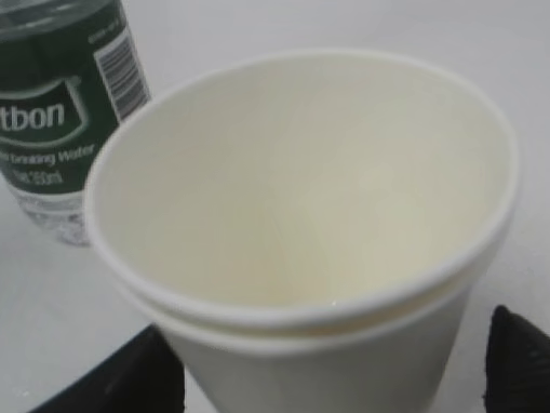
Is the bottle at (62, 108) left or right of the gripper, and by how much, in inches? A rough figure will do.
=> 3 inches to the left
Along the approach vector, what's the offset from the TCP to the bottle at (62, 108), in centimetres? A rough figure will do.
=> 7 centimetres
